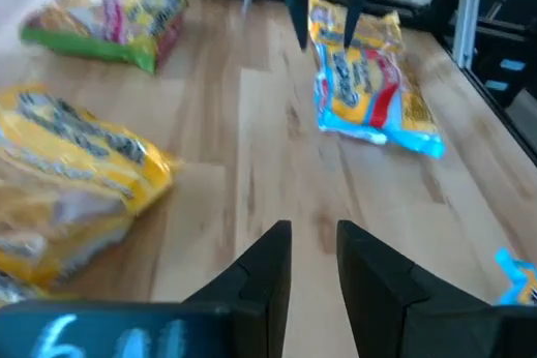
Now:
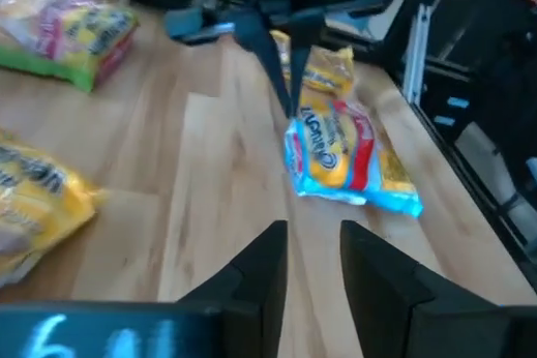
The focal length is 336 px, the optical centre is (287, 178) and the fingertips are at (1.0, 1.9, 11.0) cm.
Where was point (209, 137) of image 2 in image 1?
[264, 109]
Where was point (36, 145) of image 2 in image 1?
[115, 122]
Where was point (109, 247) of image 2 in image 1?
[187, 213]
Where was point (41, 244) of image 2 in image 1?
[134, 209]
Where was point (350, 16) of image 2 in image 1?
out of view
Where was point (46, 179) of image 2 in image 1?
[130, 151]
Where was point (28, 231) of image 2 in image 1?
[123, 196]
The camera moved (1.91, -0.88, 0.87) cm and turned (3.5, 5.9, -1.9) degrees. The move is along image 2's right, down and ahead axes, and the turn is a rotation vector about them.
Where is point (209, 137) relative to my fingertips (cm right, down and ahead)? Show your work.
Match in image 1: (264, 109)
Lens distortion: small
Corrected for the turn = (264, 109) rotated by (-3.5, -5.9, 1.9) degrees = (231, 128)
Shift in x = 231 − 209 = 22 px
Pixels from centre = 231 − 287 = -56 px
Depth = (focal length × move right − pixels from centre × move ahead) ÷ shift = (336 × 1.91 − (-56) × 0.87) ÷ 22 = (641.76 − (-48.72)) ÷ 22 = 690.48 ÷ 22 = 31.4 cm
Right of the camera = (x − centre x) × depth ÷ focal length = (209 − 287) × 31.4 ÷ 336 = -7.3 cm
Down from the camera = (y − centre y) × depth ÷ focal length = (137 − 178) × 31.4 ÷ 336 = -3.8 cm
Offset = (right, down, depth) − fingertips = (-7.3, -3.8, 31.4) − (1.0, 1.9, 11.0) = (-8.3, -5.7, 20.4) cm
Would the fingertips close on that exact spot? no
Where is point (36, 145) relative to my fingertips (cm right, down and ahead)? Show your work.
Match in image 1: (115, 122)
Lens distortion: small
Corrected for the turn = (115, 122) rotated by (-3.5, -5.9, 1.9) degrees = (72, 134)
Shift in x = 72 − 36 = 36 px
Pixels from centre = 72 − 287 = -215 px
Depth = (focal length × move right − pixels from centre × move ahead) ÷ shift = (336 × 1.91 − (-215) × 0.87) ÷ 36 = (641.76 − (-187.05)) ÷ 36 = 828.81 ÷ 36 = 23.0 cm
Right of the camera ≈ -17.4 cm
Down from the camera ≈ -2.3 cm
Offset = (right, down, depth) − fingertips = (-17.4, -2.3, 23.0) − (1.0, 1.9, 11.0) = (-18.4, -4.2, 12.0) cm
Would the fingertips close on that exact spot? no
